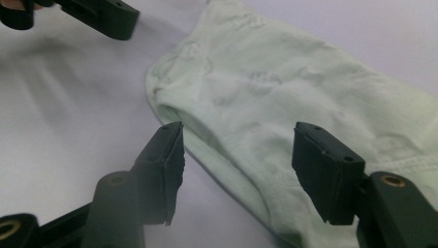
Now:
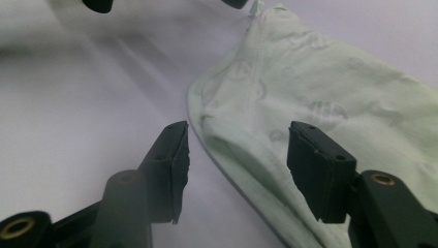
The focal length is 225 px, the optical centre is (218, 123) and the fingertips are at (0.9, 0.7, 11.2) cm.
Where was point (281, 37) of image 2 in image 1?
[225, 20]
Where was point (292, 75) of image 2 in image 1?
[235, 52]
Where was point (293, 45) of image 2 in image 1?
[235, 26]
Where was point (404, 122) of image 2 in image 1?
[325, 81]
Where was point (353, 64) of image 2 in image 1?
[285, 38]
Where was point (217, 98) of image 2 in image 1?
[169, 76]
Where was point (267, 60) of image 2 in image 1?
[213, 40]
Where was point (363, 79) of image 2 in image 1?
[293, 49]
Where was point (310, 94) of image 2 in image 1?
[250, 66]
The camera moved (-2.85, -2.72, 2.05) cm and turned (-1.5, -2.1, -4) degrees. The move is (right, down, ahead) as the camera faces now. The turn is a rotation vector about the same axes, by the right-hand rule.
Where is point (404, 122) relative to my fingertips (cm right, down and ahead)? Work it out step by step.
Same point in image 1: (325, 81)
Lens distortion: small
With the camera's turn undone = (325, 81) rotated by (1.5, 2.1, 4) degrees = (339, 82)
Disparity in x = 339 − 404 = -65 px
Pixels from centre = 339 − 218 = 121 px
Depth = (focal length × move right − pixels from centre × move ahead) ÷ disparity = (225 × (-2.85) − 121 × 2.05) ÷ (-65) = (-641.25 − 248.05) ÷ (-65) = -889.3 ÷ (-65) = 13.7 cm
Right of the camera = (x − centre x) × depth ÷ focal length = (404 − 218) × 13.7 ÷ 225 = 11.3 cm
Down from the camera = (y − centre y) × depth ÷ focal length = (122 − 123) × 13.7 ÷ 225 = -0.1 cm
Offset = (right, down, depth) − fingertips = (11.3, -0.1, 13.7) − (0.9, 0.7, 11.2) = (10.4, -0.8, 2.5) cm
Would closing now pinch that exact spot? no
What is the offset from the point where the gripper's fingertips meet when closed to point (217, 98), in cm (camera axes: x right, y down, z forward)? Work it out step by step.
Same point in image 1: (169, 76)
Lens distortion: small
With the camera's turn undone = (169, 76) rotated by (1.5, 2.1, 4) degrees = (181, 67)
Disparity in x = 181 − 217 = -36 px
Pixels from centre = 181 − 218 = -37 px
Depth = (focal length × move right − pixels from centre × move ahead) ÷ disparity = (225 × (-2.85) − (-37) × 2.05) ÷ (-36) = (-641.25 − (-75.85)) ÷ (-36) = -565.4 ÷ (-36) = 15.7 cm
Right of the camera = (x − centre x) × depth ÷ focal length = (217 − 218) × 15.7 ÷ 225 = -0.1 cm
Down from the camera = (y − centre y) × depth ÷ focal length = (98 − 123) × 15.7 ÷ 225 = -1.7 cm
Offset = (right, down, depth) − fingertips = (-0.1, -1.7, 15.7) − (0.9, 0.7, 11.2) = (-1.0, -2.4, 4.5) cm
Would closing now pinch that exact spot? no
